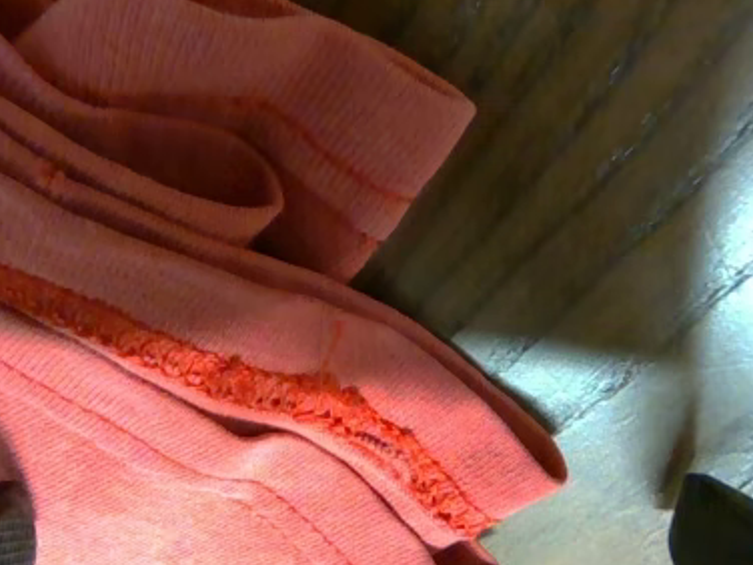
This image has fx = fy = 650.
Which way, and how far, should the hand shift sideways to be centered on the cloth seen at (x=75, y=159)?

0.9 in left

